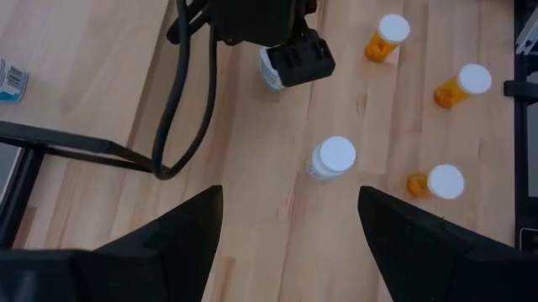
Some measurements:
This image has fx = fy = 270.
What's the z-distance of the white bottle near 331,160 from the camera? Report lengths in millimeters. 326 mm
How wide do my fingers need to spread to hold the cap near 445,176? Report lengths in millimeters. 47 mm
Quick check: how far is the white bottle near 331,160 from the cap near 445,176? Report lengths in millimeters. 160 mm
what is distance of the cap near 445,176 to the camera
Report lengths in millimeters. 353 mm
